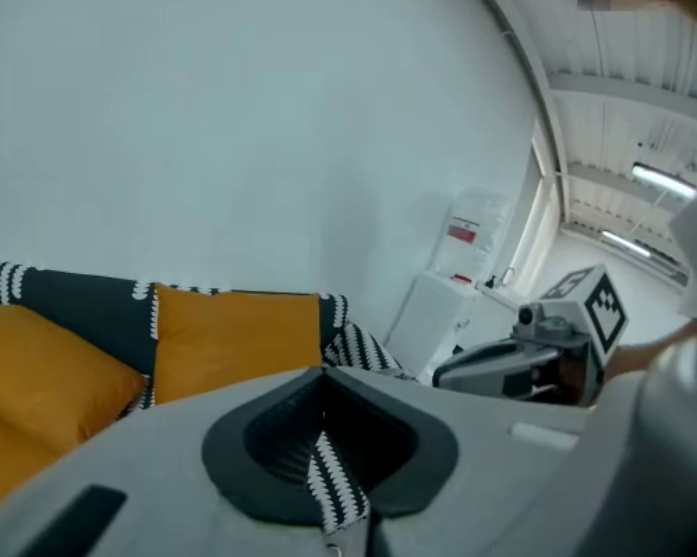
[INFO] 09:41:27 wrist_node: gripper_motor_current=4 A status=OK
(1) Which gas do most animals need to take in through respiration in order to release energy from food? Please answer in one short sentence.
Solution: Most animals need to take in oxygen.
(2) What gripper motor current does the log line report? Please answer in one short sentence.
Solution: The reported gripper motor current is 4 A.
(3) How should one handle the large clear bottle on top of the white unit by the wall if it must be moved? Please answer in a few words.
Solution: Lift carefully with both hands
(4) Camera-to-upright cushion located at (236, 339) range (millimetres)? Number only.
Solution: 515
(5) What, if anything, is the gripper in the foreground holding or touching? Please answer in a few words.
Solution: Black-and-white patterned fabric
(6) Work out how far point (467, 141) is from the camera's viewpoint. (Unit: millimetres) Number only.
Solution: 982
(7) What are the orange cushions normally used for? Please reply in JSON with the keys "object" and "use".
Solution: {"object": "orange cushions", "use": "providing comfort and support when sitting"}
